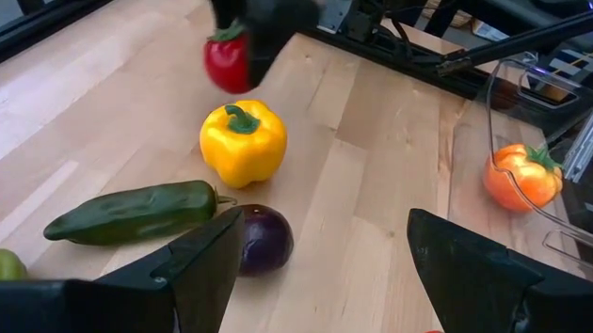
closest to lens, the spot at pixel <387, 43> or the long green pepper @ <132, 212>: long green pepper @ <132, 212>
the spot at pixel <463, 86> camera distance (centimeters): 49.8
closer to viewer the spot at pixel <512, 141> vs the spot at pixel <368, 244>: spot at pixel <368, 244>
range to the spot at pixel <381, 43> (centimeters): 51.4
